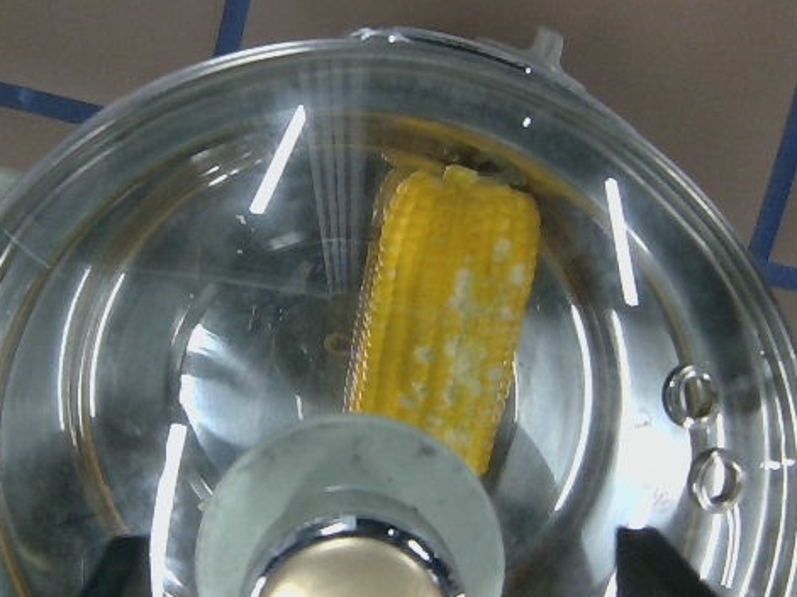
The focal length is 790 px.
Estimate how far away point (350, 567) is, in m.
0.15
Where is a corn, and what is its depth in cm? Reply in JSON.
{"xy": [450, 270], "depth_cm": 24.1}
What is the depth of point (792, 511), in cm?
20.8
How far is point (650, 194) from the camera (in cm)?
20.7
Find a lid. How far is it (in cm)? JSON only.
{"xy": [160, 287], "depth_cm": 28.6}
